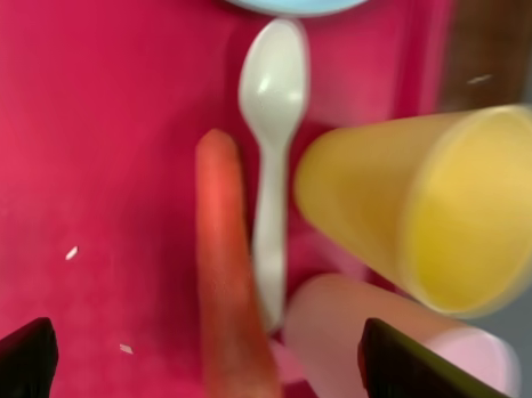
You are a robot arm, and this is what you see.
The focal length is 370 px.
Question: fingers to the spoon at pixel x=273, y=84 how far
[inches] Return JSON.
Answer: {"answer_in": 4.8}

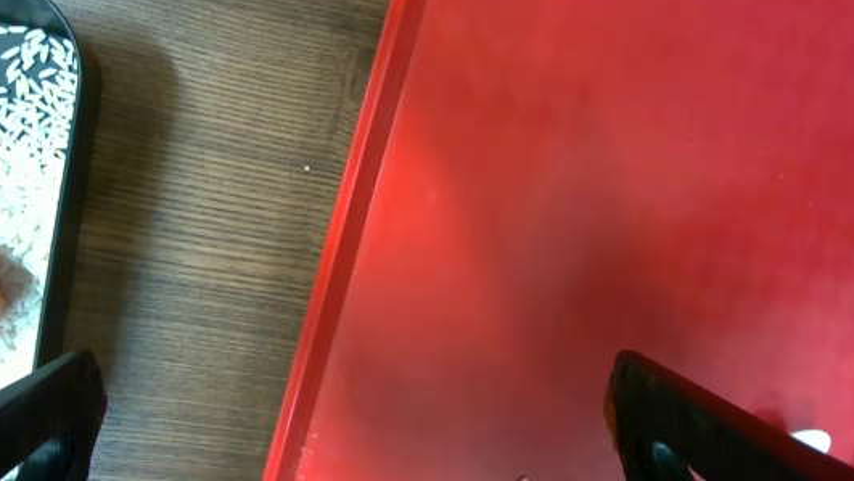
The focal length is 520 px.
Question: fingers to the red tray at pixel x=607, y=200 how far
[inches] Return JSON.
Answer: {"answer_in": 6.4}

